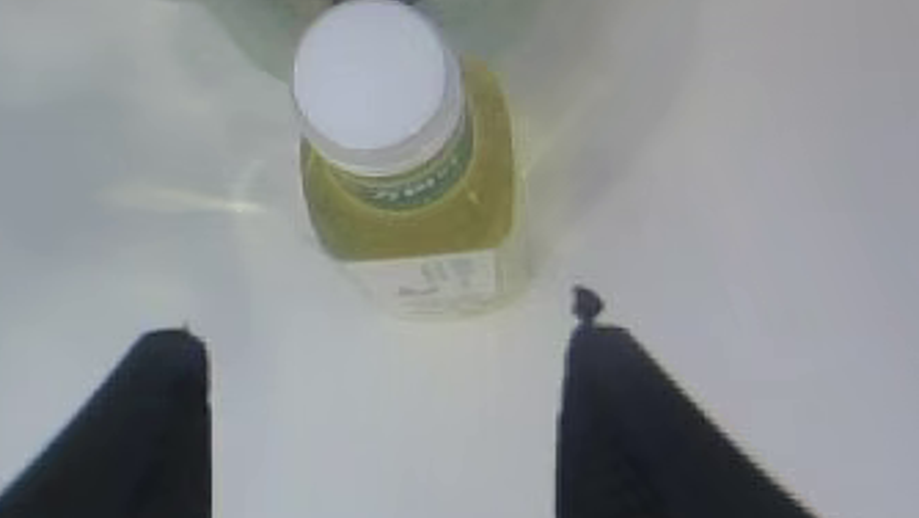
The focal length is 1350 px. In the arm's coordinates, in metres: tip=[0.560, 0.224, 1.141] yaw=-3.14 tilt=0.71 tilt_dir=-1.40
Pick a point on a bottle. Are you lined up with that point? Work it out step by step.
Bottle: at (405, 150)
Going straight down, the gripper lands at: (514, 509)
Offset right in the image ≈ -0.018 m
Offset up in the image ≈ 0.076 m
Image right, in the arm's axes = (cos(yaw), sin(yaw)) = (cos(-3.14), sin(-3.14)) = (-1.000, -0.002)
Image up, in the arm's axes = (-sin(yaw), cos(yaw)) = (0.002, -1.000)
Move = offset right × image right + offset up × image up = -0.018 × (-1.000, -0.002) + 0.076 × (0.002, -1.000) = (0.018, -0.076) m
Target = tip + move = (0.560, 0.224) + (0.018, -0.076) = (0.578, 0.148) m
Length of the move = √(0.018² + (-0.076)²) = 0.078 m
Lined up (within 0.02 m)? 0.078 ≥ 0.02, so no
